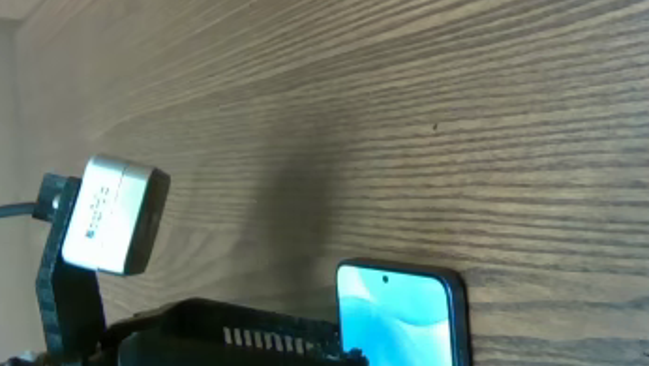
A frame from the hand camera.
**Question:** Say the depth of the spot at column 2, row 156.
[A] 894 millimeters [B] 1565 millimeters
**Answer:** [A] 894 millimeters

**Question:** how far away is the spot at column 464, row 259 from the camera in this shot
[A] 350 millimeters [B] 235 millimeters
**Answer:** [B] 235 millimeters

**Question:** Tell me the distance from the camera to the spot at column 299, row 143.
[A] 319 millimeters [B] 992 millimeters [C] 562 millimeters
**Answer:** [A] 319 millimeters

